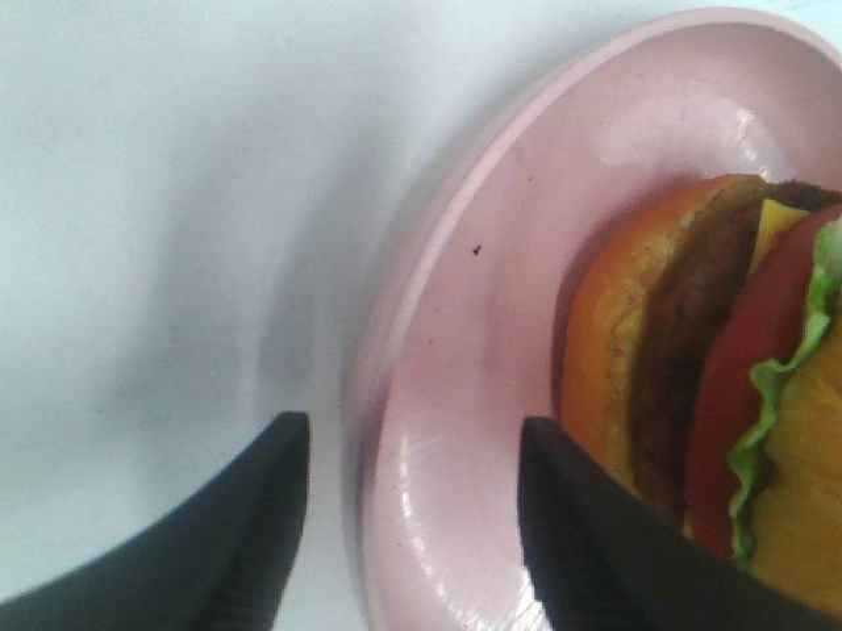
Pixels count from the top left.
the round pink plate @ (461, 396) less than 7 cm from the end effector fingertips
Yes
